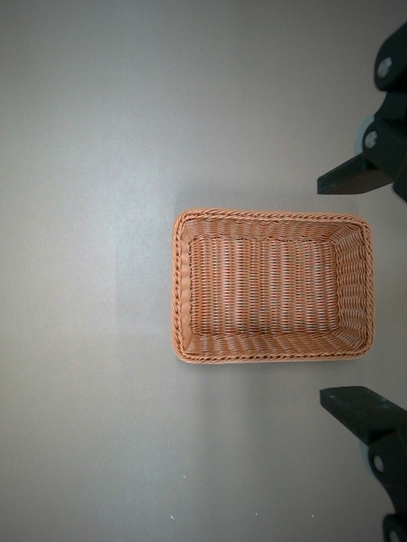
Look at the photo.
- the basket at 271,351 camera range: 21.1 inches
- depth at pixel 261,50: 23.8 inches
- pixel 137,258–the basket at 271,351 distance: 10.8 inches
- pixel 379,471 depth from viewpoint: 4.0 inches
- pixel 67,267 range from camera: 21.7 inches
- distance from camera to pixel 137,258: 22.3 inches
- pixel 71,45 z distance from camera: 22.1 inches
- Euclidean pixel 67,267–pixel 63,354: 5.8 inches
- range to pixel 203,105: 23.1 inches
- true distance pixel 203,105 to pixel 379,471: 23.9 inches
